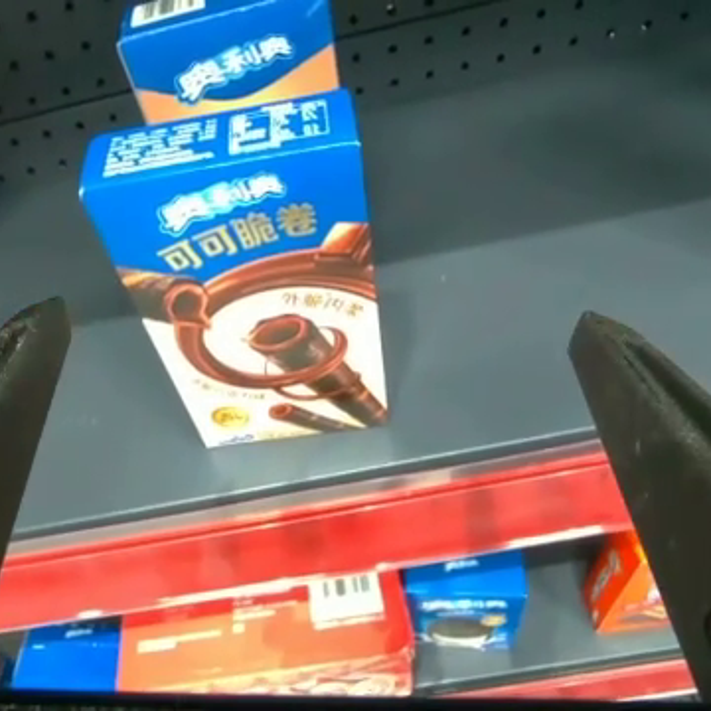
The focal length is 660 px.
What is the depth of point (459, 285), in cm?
35.0
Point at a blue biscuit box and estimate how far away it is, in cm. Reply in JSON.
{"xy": [222, 196], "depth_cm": 19.9}
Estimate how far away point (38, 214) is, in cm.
46.5
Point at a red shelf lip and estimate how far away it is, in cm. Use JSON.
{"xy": [340, 530], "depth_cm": 28.9}
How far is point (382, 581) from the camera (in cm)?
52.8
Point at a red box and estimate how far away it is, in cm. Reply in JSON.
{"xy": [315, 638], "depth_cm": 51.3}
